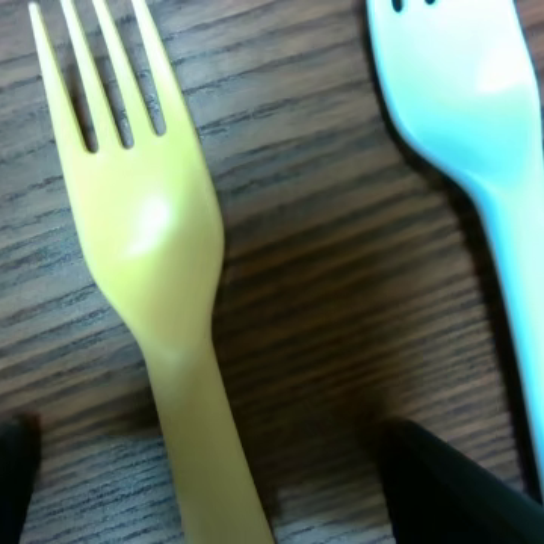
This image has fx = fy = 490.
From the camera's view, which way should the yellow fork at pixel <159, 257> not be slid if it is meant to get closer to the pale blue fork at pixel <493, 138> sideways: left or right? left
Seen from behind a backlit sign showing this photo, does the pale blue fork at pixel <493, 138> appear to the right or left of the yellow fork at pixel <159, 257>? left
